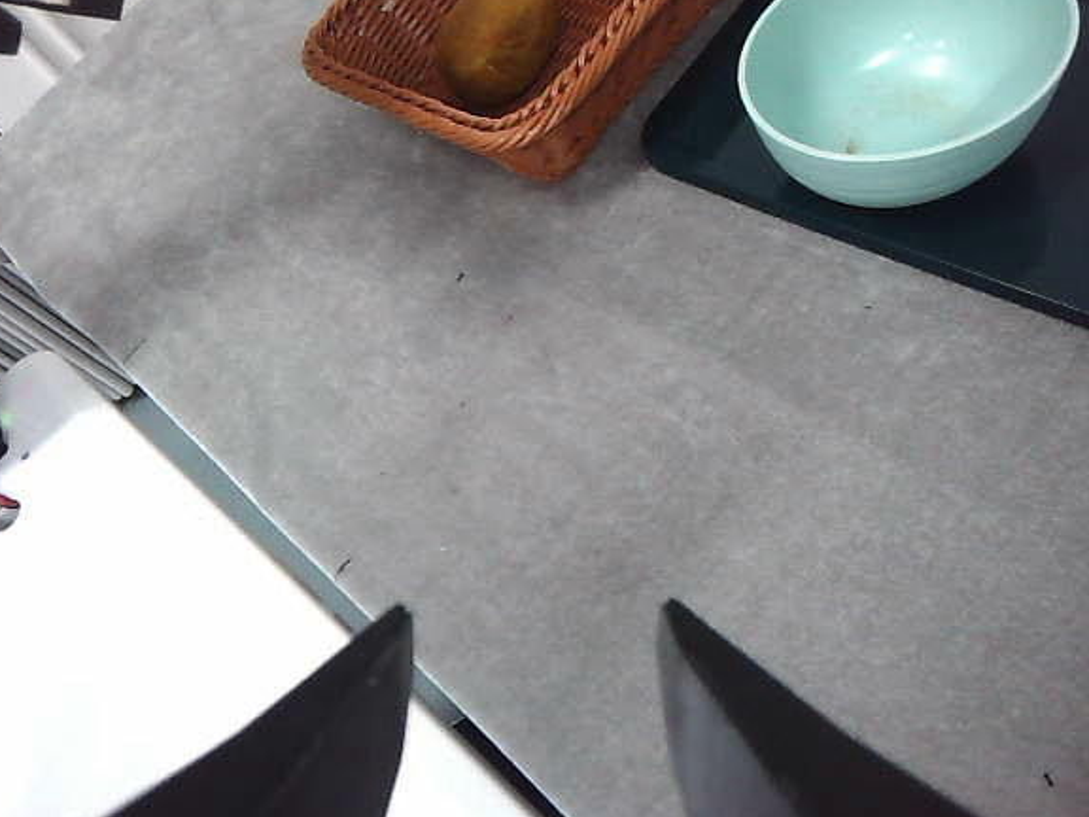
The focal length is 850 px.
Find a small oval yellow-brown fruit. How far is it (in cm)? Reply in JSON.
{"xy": [498, 36], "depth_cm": 43.5}
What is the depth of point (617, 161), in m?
0.435
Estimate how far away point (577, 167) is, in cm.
44.2
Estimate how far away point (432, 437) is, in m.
0.396
